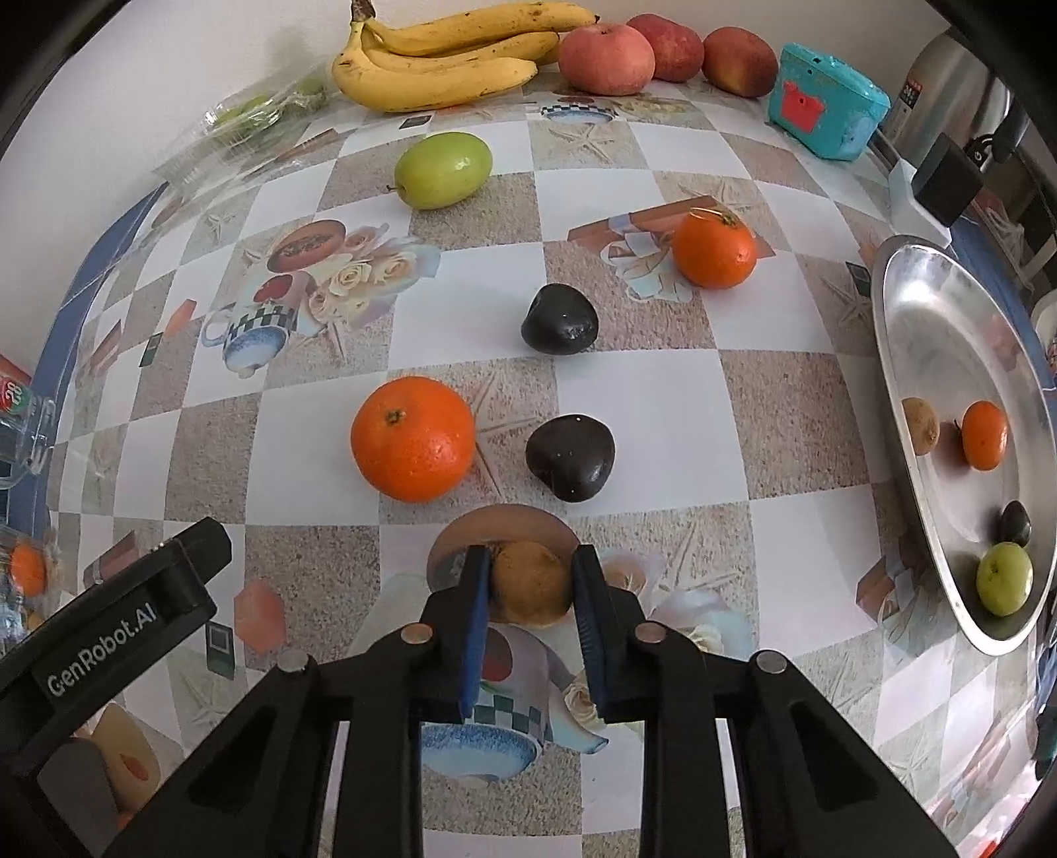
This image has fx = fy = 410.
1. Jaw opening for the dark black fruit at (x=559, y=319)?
Edge to edge, the dark black fruit at (x=559, y=319) spans 2.6 centimeters.
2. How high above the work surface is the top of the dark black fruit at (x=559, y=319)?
Measured up from the work surface, the highest point of the dark black fruit at (x=559, y=319) is at 2.0 centimeters.
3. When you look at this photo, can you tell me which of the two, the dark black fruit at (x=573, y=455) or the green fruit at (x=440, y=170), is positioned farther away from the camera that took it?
Checking the dark black fruit at (x=573, y=455) against the green fruit at (x=440, y=170), the farther from the camera turns out to be the green fruit.
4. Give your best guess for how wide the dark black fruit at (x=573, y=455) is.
A gripper closing on the dark black fruit at (x=573, y=455) needs an opening of about 2.6 centimeters.
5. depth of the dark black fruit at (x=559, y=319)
The camera depth at the dark black fruit at (x=559, y=319) is 13.3 centimeters.
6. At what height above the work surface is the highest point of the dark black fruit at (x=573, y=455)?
The top of the dark black fruit at (x=573, y=455) is 1.9 centimeters above the work surface.
